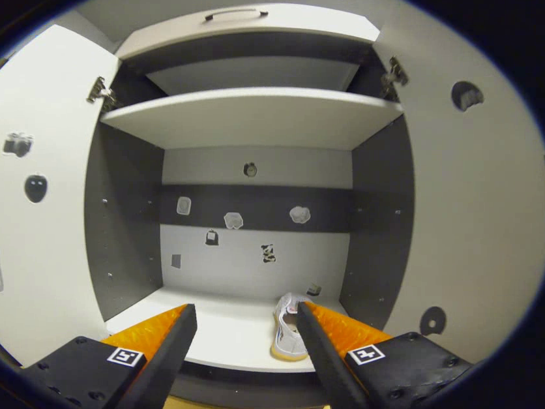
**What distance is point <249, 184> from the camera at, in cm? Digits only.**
51.2

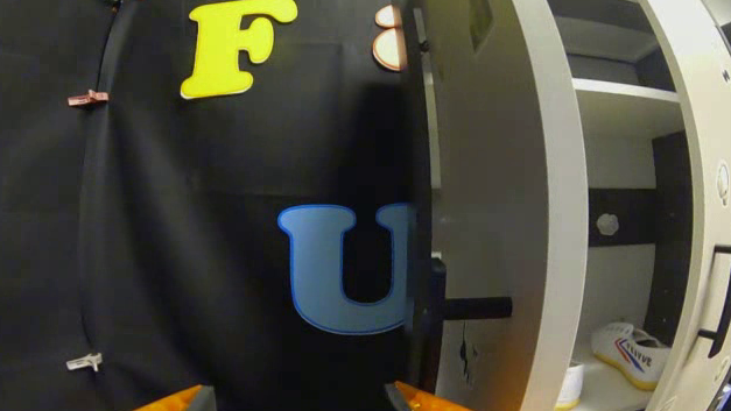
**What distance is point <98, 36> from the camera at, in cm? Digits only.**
72.6

